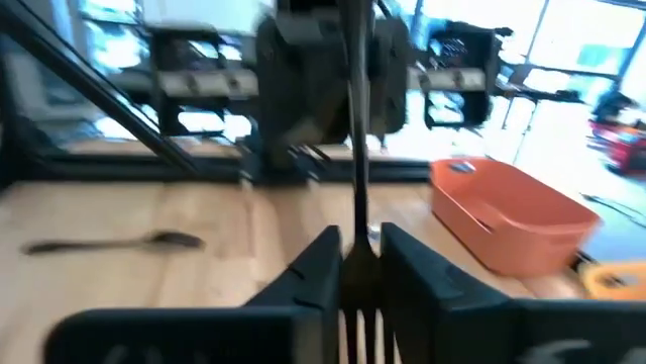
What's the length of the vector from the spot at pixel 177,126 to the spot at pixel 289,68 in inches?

Roughly 2.8 inches

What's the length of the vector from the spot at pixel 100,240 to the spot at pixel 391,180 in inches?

Roughly 17.5 inches

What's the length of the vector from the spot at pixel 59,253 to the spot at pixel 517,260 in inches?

Roughly 20.0 inches

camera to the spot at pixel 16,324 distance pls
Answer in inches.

Roughly 10.4 inches

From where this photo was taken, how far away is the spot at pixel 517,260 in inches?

Roughly 15.0 inches

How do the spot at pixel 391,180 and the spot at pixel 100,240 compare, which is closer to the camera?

The spot at pixel 100,240

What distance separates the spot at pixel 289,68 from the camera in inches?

Roughly 6.0 inches

